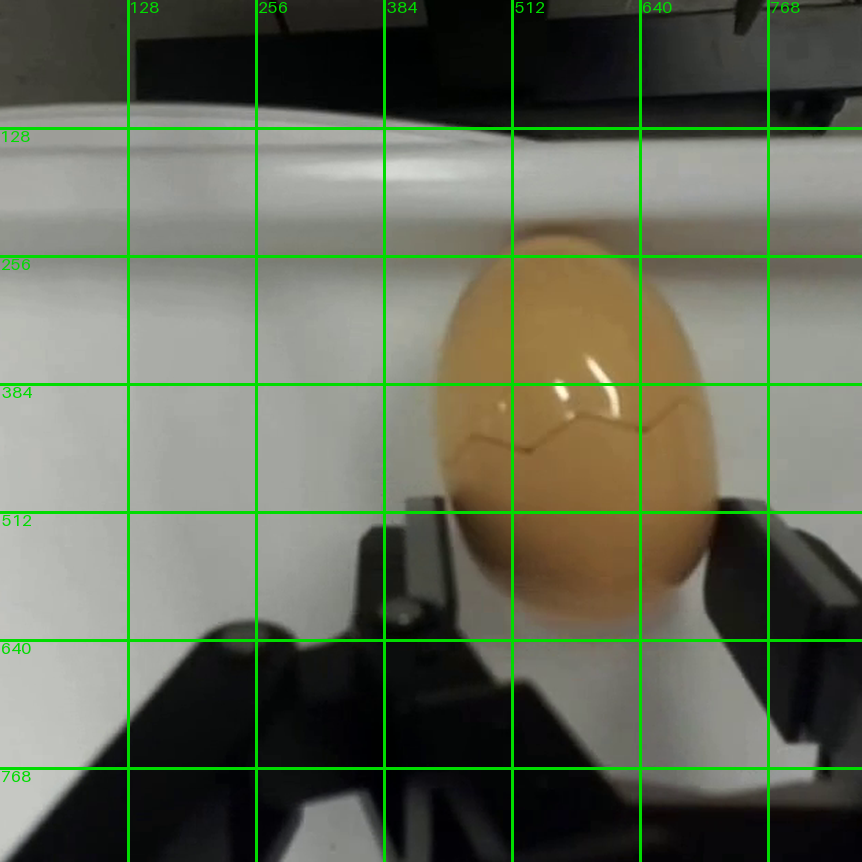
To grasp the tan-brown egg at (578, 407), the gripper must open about 1.8 inches.
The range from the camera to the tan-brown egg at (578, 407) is 6.2 inches.
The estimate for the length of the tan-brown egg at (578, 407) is 2.6 inches.
